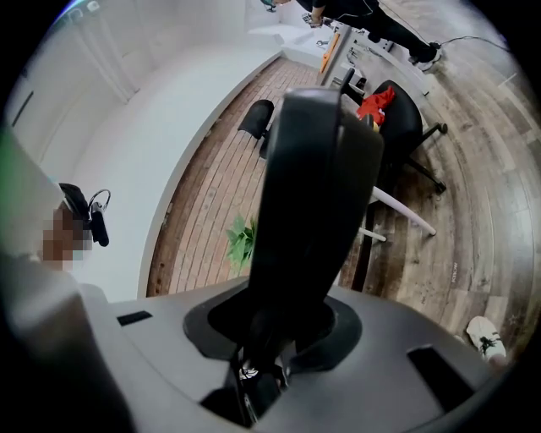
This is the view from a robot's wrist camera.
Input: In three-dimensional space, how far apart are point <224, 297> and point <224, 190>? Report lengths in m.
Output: 0.775 m
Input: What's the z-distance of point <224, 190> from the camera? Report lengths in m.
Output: 0.761 m
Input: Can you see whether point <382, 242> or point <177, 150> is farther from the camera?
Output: Point <382, 242>
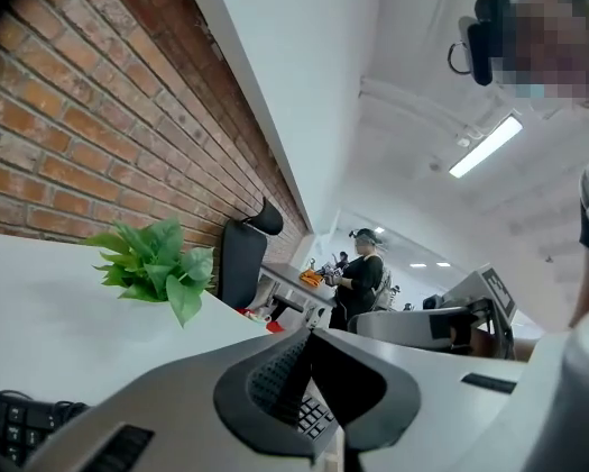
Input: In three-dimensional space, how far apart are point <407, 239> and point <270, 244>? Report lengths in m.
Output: 2.540 m
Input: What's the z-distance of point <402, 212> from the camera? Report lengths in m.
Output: 2.684 m
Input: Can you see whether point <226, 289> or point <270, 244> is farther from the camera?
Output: Point <270, 244>
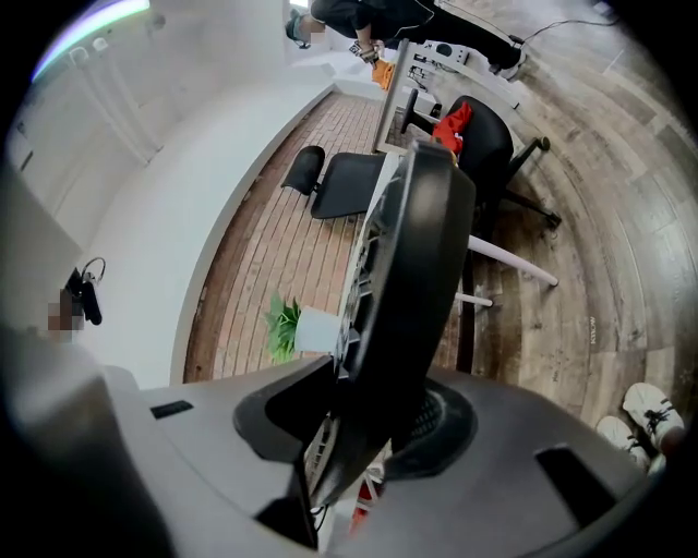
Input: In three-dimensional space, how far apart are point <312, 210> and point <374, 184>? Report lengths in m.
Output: 0.332 m
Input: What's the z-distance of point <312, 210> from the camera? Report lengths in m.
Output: 0.773 m
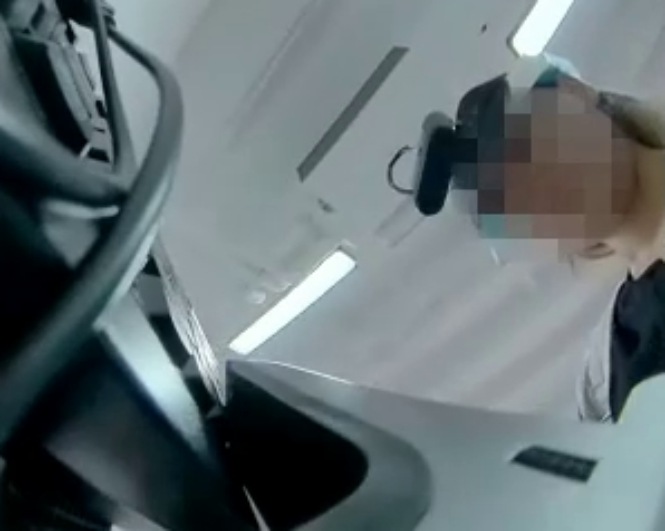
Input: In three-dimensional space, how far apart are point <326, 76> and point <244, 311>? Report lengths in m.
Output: 1.621 m
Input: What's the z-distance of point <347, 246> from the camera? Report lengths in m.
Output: 2.147 m
